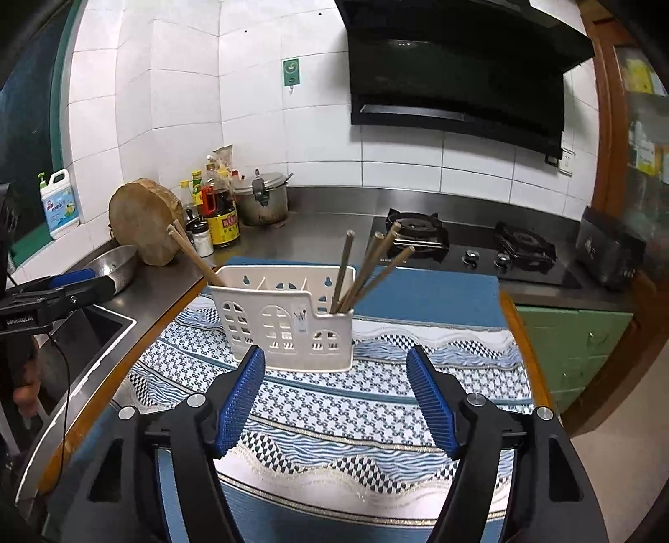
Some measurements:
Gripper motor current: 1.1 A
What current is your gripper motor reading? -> Your gripper motor current reads 1.1 A.
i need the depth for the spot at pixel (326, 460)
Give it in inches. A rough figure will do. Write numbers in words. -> Ten inches.
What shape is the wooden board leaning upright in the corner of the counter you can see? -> Round
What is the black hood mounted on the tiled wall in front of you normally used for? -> It is used to draw away smoke and steam from cooking.
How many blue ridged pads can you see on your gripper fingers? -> There are two blue ridged pads.
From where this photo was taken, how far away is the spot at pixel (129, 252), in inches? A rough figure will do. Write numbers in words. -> Twenty-seven inches.
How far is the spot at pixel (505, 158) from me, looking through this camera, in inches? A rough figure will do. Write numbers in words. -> Thirty-one inches.
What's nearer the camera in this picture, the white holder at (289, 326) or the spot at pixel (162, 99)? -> The white holder at (289, 326).
